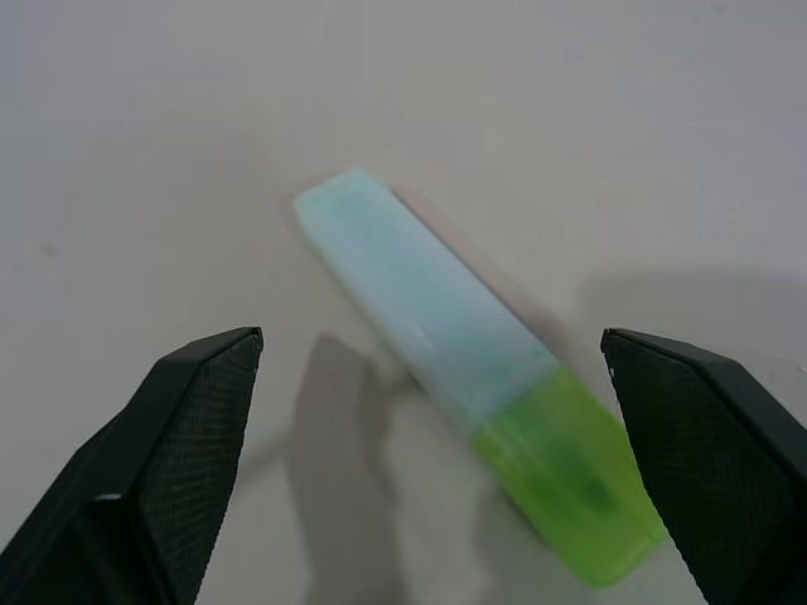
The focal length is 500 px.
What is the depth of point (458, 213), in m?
0.142
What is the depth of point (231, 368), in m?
0.084
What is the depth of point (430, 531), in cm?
10.2
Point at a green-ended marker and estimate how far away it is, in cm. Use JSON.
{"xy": [559, 453], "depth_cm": 9.6}
